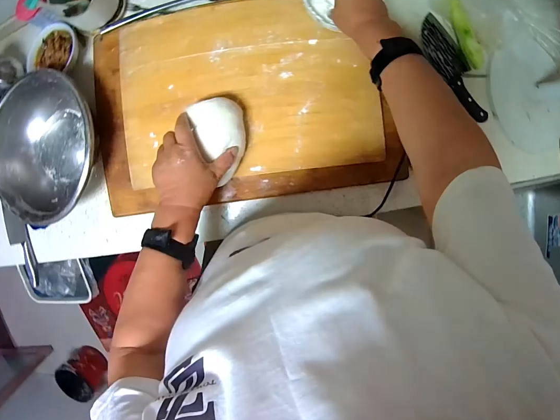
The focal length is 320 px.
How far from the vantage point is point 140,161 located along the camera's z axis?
21.08 inches

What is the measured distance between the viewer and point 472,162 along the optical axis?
27.9 cm

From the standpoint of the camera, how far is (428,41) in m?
0.521

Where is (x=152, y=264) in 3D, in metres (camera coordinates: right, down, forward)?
(-0.161, 0.070, 0.385)

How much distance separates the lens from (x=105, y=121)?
53.8cm

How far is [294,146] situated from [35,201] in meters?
0.552

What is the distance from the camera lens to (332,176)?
0.572m

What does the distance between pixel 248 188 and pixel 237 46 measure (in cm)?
25.4

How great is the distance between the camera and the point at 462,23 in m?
0.500

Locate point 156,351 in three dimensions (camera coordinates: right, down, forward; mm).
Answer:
(-138, 159, 319)

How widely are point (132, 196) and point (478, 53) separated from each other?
28.85 inches

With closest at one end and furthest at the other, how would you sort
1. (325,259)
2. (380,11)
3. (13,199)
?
(325,259)
(380,11)
(13,199)

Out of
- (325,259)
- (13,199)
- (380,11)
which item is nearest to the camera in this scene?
(325,259)

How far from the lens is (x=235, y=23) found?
49.7cm

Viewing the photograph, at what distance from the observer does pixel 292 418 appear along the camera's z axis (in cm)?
16.5

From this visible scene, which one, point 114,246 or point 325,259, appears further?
point 114,246

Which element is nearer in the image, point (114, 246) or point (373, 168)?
point (373, 168)

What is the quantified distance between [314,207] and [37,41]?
68.8 cm

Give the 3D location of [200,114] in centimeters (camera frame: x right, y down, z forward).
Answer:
(-12.1, -14.4, 46.6)

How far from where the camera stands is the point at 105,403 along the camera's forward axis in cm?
25.3

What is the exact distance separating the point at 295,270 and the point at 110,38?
56.3cm

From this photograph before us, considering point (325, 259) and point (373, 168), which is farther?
point (373, 168)

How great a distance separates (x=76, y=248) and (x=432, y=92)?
72.6 centimetres
